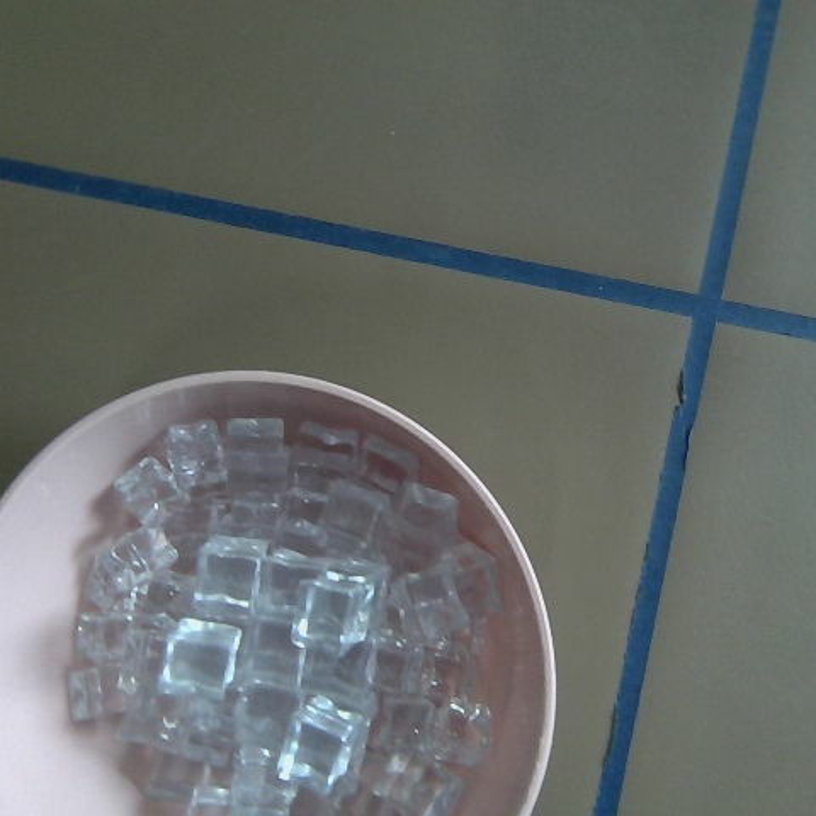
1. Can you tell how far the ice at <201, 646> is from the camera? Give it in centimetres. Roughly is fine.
Around 30 cm.
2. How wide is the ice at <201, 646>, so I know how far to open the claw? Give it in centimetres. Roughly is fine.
3 cm, roughly.
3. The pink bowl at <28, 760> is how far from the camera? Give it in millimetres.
287 mm, roughly.
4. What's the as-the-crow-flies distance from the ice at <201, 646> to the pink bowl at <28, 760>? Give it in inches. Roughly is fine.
About 3 in apart.
